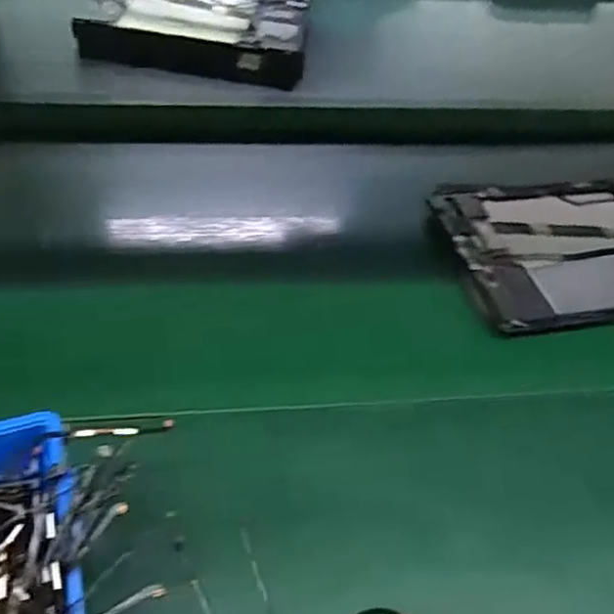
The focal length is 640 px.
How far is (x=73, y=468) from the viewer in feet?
0.947

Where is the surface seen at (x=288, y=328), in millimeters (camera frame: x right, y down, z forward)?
(-16, 18, 533)

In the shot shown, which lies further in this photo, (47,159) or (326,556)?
(47,159)

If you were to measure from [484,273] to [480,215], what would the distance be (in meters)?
0.067

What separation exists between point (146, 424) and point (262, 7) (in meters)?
0.543

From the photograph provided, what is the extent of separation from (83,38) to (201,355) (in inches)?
14.59

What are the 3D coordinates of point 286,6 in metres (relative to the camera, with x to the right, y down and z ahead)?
(-0.023, -0.335, 0.709)

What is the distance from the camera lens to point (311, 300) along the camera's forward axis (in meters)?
0.535

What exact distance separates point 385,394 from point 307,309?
95 millimetres

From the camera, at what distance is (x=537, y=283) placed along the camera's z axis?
49.0 centimetres

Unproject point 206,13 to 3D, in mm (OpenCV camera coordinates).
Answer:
(-107, -313, 673)

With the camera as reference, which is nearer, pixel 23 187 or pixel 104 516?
pixel 104 516

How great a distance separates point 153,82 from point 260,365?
0.379 meters

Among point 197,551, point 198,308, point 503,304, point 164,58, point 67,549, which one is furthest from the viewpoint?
point 164,58

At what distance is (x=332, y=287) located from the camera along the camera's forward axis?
539 millimetres

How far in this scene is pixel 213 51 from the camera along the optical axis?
0.655m

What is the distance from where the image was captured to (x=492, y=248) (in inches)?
19.90

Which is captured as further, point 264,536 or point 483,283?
point 483,283

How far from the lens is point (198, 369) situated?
51.2 cm

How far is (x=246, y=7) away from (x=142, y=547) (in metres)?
0.579

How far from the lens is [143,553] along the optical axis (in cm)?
32.6

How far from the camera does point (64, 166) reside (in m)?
0.865

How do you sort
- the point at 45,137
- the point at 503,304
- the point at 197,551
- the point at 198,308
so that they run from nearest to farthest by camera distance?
the point at 197,551 < the point at 503,304 < the point at 198,308 < the point at 45,137
